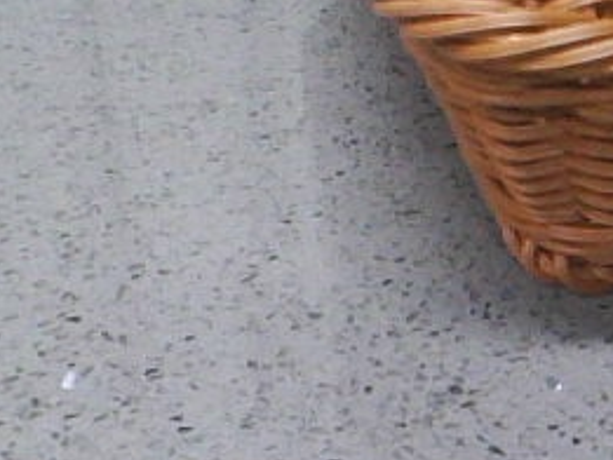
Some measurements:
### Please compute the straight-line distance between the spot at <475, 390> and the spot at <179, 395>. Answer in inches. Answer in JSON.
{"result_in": 2.1}

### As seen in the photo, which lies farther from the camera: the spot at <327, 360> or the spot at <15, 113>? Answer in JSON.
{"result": "spot at <15, 113>"}

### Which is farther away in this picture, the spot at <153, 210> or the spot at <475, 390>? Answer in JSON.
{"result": "spot at <153, 210>"}

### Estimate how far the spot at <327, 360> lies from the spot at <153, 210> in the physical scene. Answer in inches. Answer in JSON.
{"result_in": 2.6}

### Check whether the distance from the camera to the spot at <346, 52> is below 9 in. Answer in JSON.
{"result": false}

